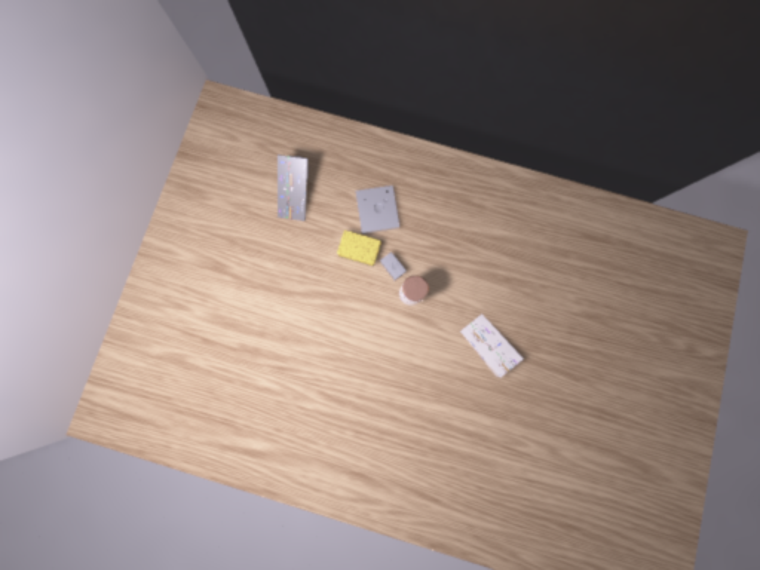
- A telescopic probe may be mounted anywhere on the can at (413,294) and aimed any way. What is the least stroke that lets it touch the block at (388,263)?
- 2.2cm
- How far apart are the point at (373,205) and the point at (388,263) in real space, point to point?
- 17.6cm
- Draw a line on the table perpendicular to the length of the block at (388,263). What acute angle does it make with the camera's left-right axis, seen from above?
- 41 deg
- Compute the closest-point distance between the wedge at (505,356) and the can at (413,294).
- 13.8cm
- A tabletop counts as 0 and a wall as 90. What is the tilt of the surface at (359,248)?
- 0 deg
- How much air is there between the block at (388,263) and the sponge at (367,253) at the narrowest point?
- 1.3cm
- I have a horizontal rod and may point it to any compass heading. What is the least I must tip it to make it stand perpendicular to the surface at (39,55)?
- 0 deg
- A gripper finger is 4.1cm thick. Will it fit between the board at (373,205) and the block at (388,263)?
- Yes
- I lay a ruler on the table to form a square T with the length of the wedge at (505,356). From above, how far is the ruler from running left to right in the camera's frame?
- 41 deg
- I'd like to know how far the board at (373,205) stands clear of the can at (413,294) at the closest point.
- 15.6cm
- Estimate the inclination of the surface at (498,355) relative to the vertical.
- 76 deg
